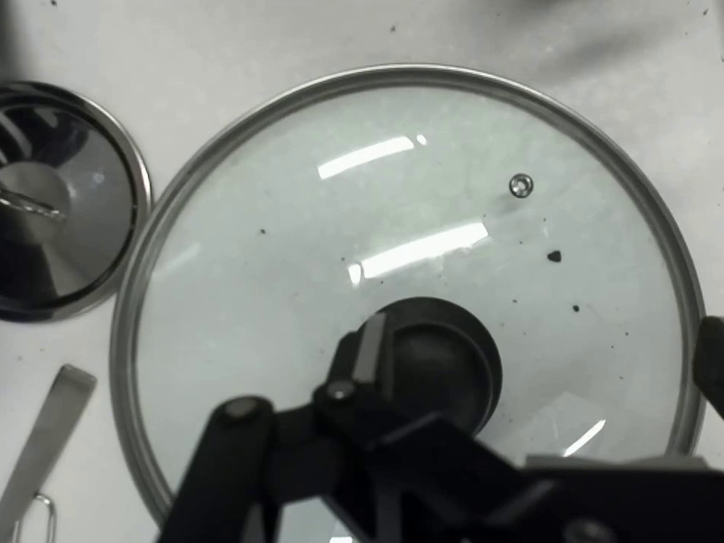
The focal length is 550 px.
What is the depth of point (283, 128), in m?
0.245
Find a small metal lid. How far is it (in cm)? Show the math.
Location: (53, 200)
Edge pixels: (52, 87), (52, 318)
Size in the image = 318 - 87 = 231 px
Physical size ~ 10.0 cm
Depth = focal length * physical size / size in the image = 550 * 10.0 / 231 = 23.8 cm
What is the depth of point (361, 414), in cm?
10.8
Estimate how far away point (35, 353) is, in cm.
24.6
